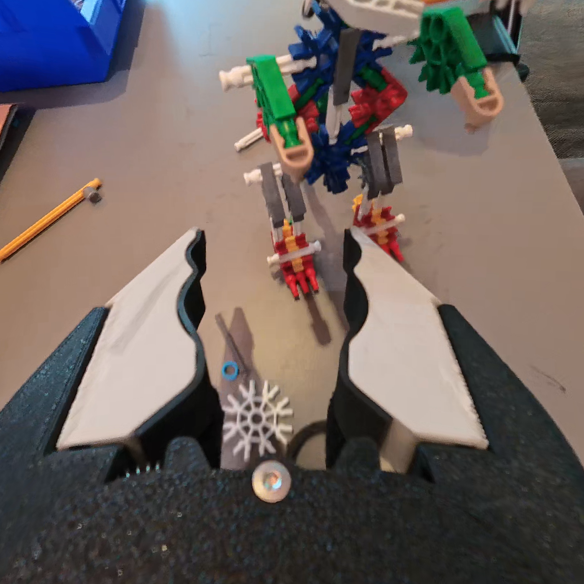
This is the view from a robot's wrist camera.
### For this image, determine the depth of the table at (155, 133). (in inches) Answer in a sentence.
The table at (155, 133) is at a depth of 10 in.

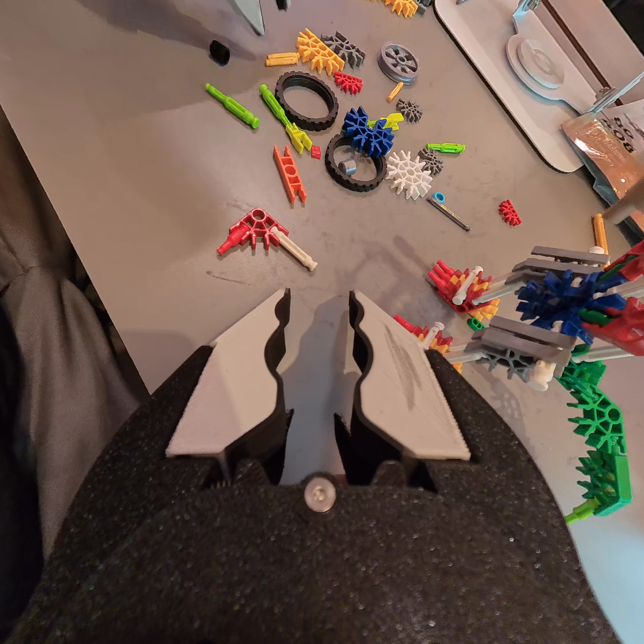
### For this image, determine the depth of the white rod at (296, 251). (in inches) Answer in a sentence.
The white rod at (296, 251) is at a depth of 6 in.

